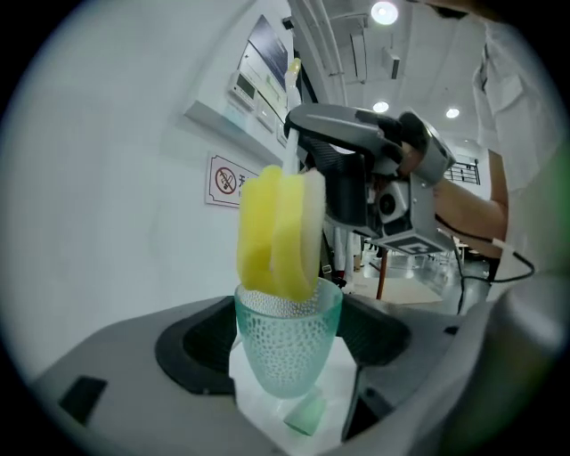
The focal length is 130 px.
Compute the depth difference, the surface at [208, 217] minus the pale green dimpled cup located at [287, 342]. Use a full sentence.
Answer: Depth-wise, the surface at [208, 217] exceeds the pale green dimpled cup located at [287, 342] by 8.4 inches.
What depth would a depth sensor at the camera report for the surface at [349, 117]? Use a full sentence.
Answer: Seen from the camera, the surface at [349, 117] lies at a depth of 4.0 inches.
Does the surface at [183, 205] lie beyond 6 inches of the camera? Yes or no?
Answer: yes
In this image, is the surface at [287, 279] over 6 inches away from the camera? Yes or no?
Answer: no
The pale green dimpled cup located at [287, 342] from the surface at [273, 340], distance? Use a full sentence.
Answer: Going straight from the pale green dimpled cup located at [287, 342] to the surface at [273, 340] covers 0.2 inches.
